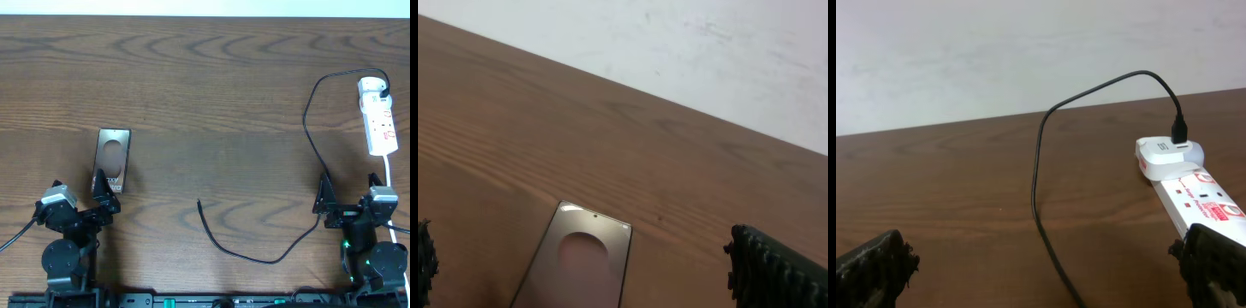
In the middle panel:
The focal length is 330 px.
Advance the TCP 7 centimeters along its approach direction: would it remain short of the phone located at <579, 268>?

yes

